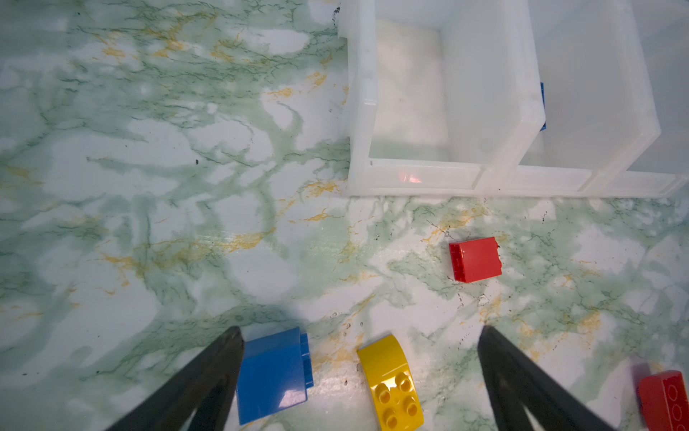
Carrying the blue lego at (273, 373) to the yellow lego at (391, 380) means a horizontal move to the right in the frame.
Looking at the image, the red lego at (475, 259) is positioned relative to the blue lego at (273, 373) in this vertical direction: up.
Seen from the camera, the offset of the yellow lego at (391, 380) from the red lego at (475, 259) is 7.8 cm to the left, 7.4 cm down and 3.7 cm back.
